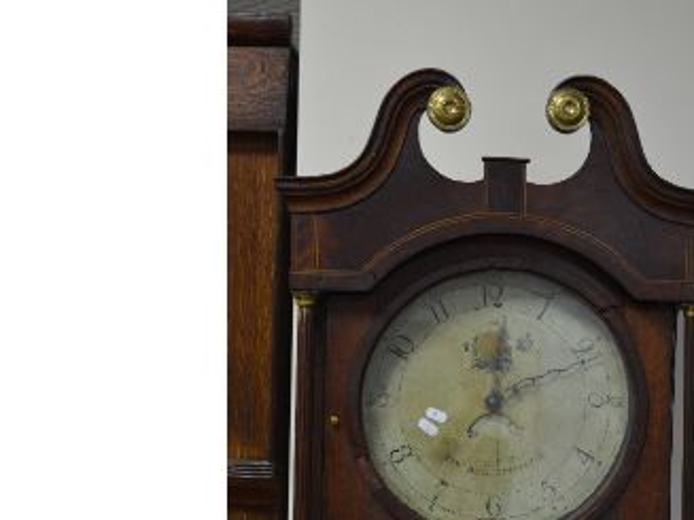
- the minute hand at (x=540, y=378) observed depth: 6.4 ft.
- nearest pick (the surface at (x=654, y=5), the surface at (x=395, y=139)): The surface at (x=395, y=139).
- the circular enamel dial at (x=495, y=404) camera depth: 6.4 ft.
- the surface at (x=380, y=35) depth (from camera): 7.5 ft.
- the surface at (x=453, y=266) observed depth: 6.4 ft.
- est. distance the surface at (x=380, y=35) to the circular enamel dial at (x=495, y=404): 2.0 ft.
